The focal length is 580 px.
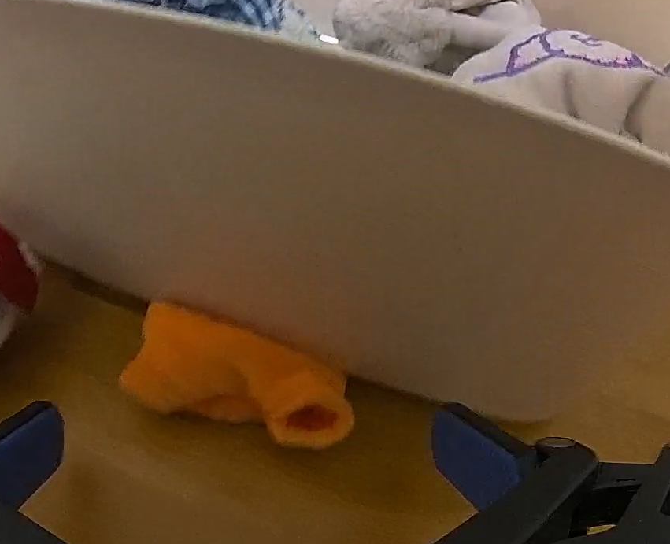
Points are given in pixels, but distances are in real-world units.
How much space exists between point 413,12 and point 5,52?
139mm

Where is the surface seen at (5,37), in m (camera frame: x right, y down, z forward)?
(-0.063, -0.047, 0.096)

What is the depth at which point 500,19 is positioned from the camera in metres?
0.205

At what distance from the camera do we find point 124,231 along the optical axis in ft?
0.467

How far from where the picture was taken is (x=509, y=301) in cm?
12.1

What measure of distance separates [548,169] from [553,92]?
7.2cm

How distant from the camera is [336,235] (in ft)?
0.388

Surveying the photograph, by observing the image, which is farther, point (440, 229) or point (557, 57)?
point (557, 57)

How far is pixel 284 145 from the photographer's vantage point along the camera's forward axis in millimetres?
101

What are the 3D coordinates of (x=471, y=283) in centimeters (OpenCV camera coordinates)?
(2.8, 0.2, 11.9)

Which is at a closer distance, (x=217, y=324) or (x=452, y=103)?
(x=452, y=103)

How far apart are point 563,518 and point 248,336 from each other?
0.338ft

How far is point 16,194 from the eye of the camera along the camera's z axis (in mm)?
146

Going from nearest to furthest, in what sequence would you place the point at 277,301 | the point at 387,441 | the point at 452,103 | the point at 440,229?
the point at 452,103, the point at 440,229, the point at 277,301, the point at 387,441

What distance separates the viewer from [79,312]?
0.177 meters

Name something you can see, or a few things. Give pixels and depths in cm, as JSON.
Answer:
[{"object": "orange sock", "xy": [236, 373], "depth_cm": 15.4}]

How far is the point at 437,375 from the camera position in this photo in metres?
0.157

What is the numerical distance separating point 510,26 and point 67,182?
0.165 meters
